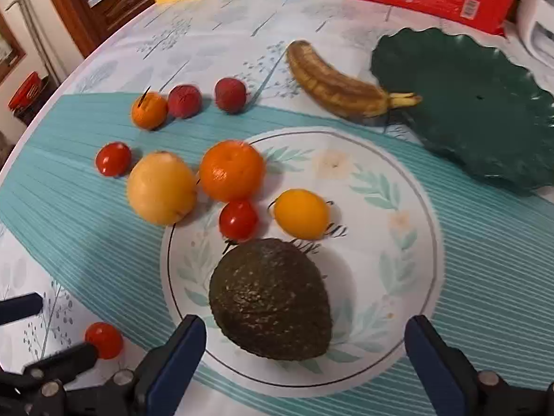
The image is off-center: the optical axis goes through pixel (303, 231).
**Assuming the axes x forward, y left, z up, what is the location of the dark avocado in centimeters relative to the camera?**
[13.1, 1.7, -2.8]

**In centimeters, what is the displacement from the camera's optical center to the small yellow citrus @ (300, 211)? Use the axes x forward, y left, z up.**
[17.6, 0.3, 1.7]

